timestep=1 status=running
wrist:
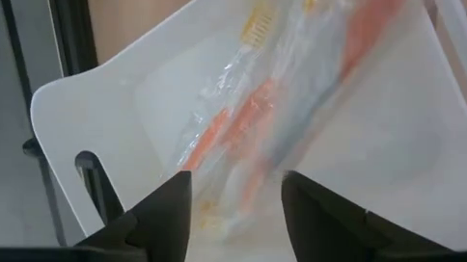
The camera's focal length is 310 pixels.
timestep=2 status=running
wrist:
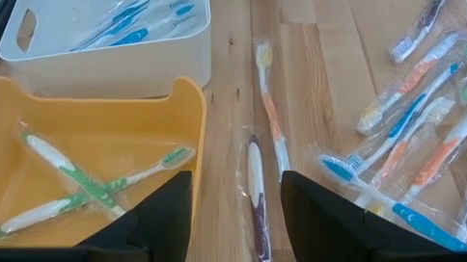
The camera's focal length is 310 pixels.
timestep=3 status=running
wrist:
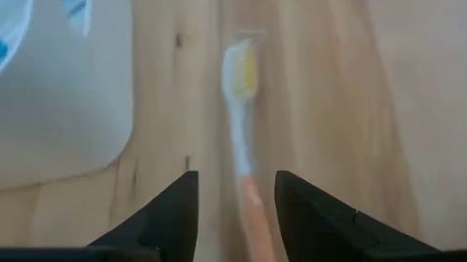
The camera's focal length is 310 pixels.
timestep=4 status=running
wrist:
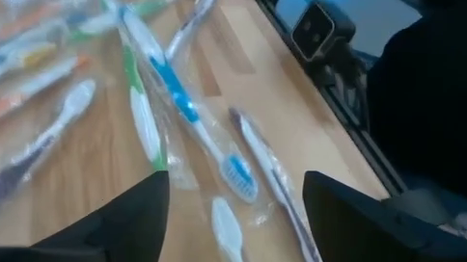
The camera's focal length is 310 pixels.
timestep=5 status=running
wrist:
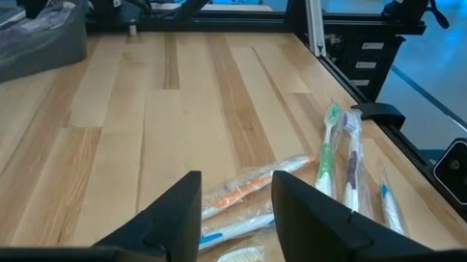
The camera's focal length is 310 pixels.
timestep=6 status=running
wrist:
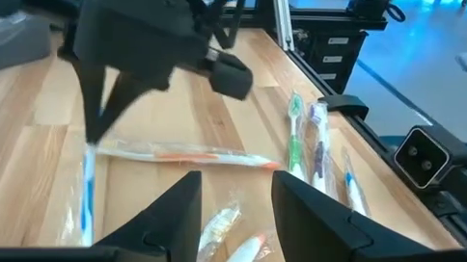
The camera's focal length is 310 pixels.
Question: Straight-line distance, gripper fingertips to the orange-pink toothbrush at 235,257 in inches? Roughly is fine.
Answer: 5

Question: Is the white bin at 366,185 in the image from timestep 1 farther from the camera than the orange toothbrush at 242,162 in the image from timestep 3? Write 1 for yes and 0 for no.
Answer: 1

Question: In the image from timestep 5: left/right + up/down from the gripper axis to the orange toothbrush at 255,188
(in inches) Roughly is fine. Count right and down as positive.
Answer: (1, 3)

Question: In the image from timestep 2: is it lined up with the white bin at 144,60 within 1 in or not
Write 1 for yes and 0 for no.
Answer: 0

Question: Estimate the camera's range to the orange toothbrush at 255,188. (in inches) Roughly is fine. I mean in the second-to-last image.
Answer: 11

